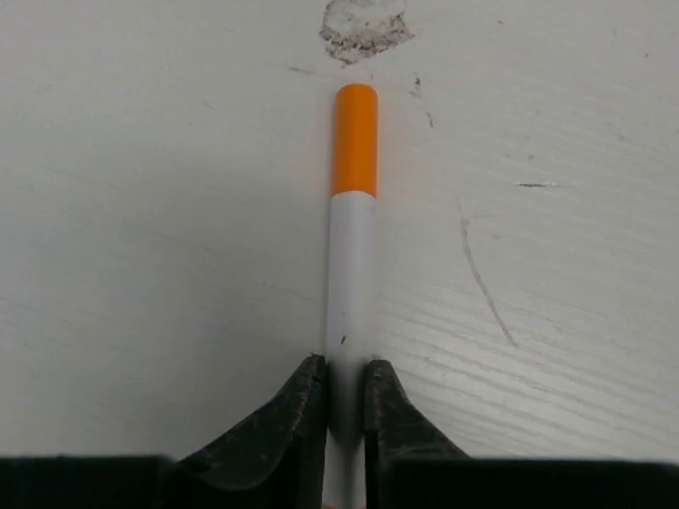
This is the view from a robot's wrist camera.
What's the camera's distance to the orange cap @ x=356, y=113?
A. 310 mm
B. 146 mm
B.

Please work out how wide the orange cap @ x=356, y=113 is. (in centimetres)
1.2 cm

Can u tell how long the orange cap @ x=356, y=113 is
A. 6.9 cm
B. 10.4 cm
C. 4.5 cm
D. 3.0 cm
D.

